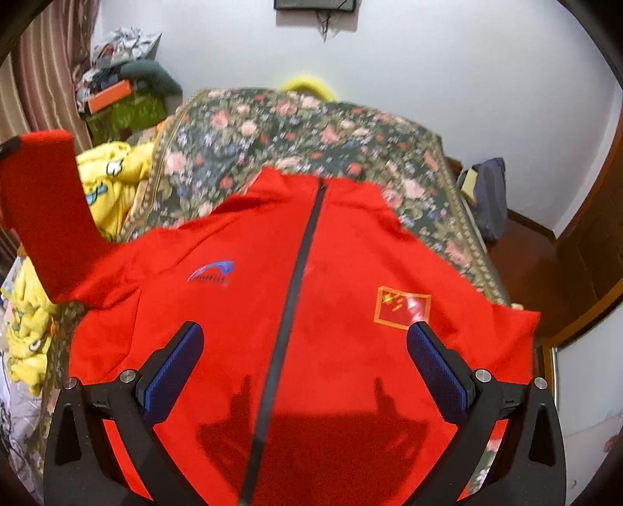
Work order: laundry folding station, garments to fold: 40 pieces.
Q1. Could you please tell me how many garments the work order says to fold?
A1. The work order says to fold 40 pieces.

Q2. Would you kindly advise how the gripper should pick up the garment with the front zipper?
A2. Grip a fold of the fabric gently, keeping the jaws clear of the zipper so it doesn't snag.

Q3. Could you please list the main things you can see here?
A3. I can see a red jacket, a floral bedspread, yellow printed fabric, a pile of assorted items, a striped curtain, a pale wall and the two gripper jaws.

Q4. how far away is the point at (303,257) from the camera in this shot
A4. About 9.8 inches

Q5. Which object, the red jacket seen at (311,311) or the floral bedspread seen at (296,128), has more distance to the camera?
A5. The floral bedspread

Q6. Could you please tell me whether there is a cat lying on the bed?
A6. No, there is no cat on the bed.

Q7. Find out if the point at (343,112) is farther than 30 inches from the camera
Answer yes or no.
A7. No

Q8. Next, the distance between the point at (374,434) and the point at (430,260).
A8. About 8.7 inches

